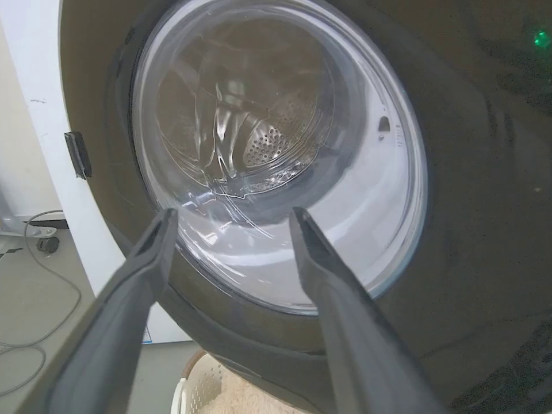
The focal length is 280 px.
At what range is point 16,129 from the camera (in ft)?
2.537

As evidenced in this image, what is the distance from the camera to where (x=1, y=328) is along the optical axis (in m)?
0.620

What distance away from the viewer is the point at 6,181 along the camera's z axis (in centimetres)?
84.7

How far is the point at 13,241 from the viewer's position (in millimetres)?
892

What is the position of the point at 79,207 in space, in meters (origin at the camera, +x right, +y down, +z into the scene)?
(-0.308, 0.001, 0.403)

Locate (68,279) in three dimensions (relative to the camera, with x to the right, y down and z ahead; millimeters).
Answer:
(-625, 221, 774)

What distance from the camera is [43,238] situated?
0.865 metres

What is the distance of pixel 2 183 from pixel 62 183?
0.788 metres

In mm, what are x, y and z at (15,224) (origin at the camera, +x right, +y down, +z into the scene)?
(-917, 65, 867)

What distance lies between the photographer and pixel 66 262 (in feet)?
2.732

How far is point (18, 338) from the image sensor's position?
1.970 feet

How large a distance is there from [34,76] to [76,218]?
0.698 ft

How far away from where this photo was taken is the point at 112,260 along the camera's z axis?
1.521 feet

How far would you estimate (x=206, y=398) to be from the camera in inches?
17.27
